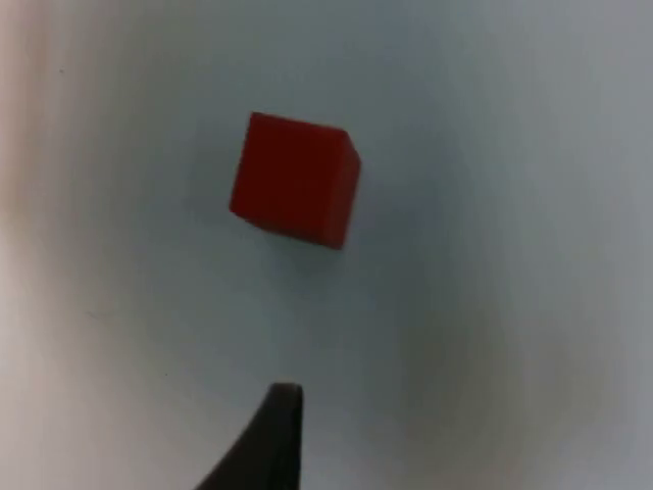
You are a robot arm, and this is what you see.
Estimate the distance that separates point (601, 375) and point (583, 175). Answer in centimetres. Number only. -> 10.0
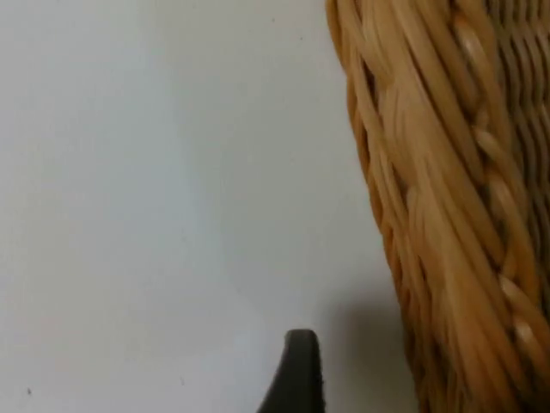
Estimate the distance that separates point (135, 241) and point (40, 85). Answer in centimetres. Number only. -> 4.3
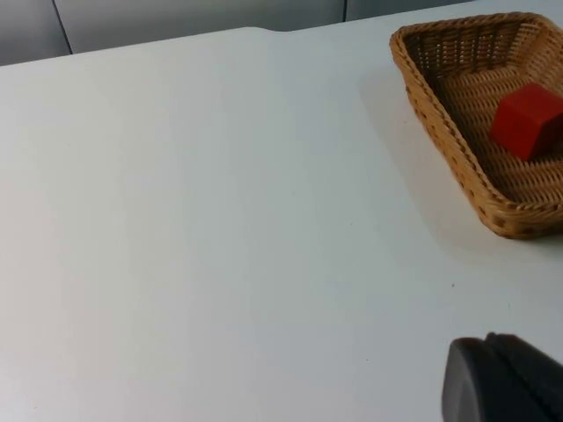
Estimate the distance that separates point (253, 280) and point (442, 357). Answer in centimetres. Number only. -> 16.9
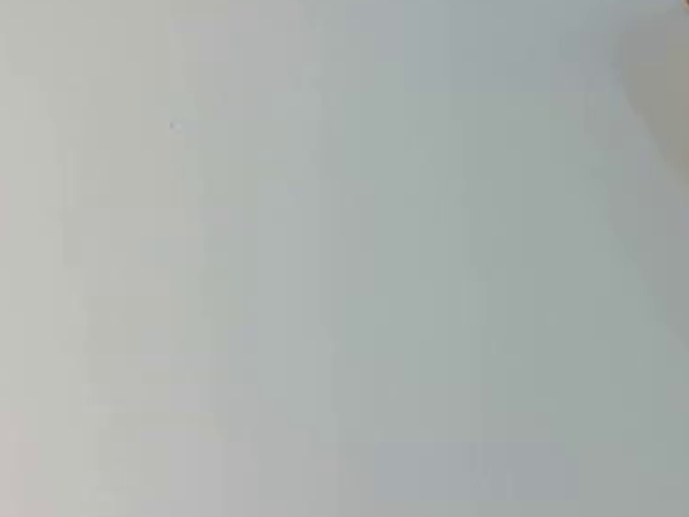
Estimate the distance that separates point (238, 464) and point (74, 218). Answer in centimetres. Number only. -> 19.3
